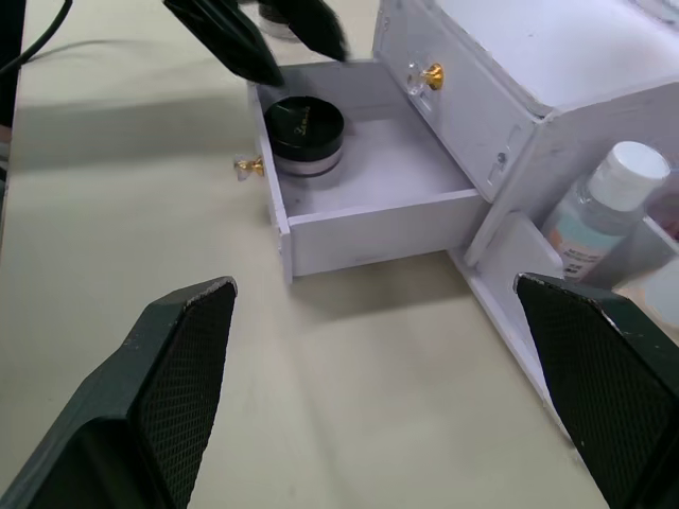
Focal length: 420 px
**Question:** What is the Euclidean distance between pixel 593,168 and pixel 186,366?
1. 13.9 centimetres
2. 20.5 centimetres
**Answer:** 2

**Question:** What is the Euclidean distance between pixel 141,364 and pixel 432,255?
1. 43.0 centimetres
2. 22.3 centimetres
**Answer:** 2

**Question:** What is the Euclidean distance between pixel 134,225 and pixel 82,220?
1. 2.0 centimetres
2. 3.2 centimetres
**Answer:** 2

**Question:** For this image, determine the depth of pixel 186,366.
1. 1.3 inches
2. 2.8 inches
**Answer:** 2

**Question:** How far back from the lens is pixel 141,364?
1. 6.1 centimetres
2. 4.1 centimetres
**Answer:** 1

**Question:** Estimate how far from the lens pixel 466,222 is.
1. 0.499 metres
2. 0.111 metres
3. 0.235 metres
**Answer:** 3

